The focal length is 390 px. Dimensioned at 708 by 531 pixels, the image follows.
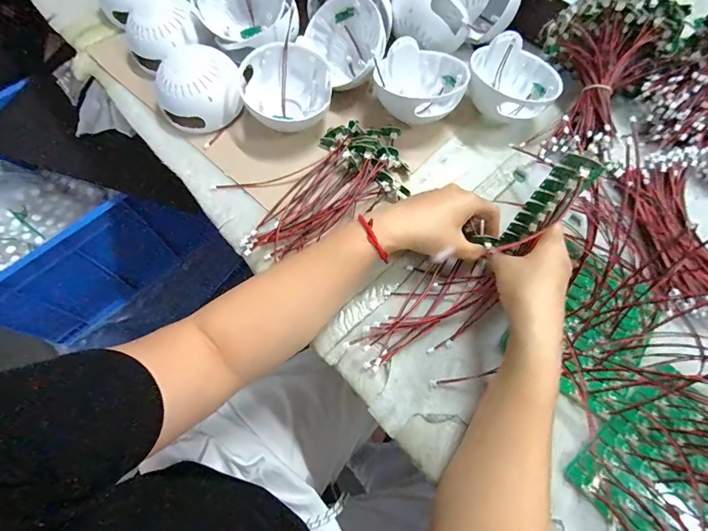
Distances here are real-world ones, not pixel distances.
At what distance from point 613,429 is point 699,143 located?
0.374m

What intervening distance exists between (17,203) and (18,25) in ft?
1.353

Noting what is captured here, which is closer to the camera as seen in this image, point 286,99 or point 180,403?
point 180,403

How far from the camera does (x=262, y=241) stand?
43.7cm

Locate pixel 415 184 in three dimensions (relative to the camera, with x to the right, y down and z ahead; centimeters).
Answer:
(7.7, -10.0, 47.9)

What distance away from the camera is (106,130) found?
2.466 feet

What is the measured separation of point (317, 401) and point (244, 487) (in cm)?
14.2

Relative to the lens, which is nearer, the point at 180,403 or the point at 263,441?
the point at 180,403

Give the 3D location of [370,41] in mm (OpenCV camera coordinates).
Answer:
(22, -300, 516)

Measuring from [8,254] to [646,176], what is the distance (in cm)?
113.4

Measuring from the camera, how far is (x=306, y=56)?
1.590 ft

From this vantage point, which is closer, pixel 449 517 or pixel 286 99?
pixel 449 517

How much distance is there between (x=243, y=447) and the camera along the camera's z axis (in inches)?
20.40

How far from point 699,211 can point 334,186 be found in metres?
0.460

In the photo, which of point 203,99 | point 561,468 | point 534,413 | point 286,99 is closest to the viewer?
point 534,413

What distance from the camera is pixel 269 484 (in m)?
0.510

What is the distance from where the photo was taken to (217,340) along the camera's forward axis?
0.357m

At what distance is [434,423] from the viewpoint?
384 millimetres

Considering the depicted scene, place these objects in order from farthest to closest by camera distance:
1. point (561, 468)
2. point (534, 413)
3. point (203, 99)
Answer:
1. point (203, 99)
2. point (561, 468)
3. point (534, 413)

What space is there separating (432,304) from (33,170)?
949 millimetres

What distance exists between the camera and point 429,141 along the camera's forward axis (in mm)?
506

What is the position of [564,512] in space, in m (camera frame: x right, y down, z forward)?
(0.196, 0.229, 0.359)

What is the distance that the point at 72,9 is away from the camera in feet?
1.900
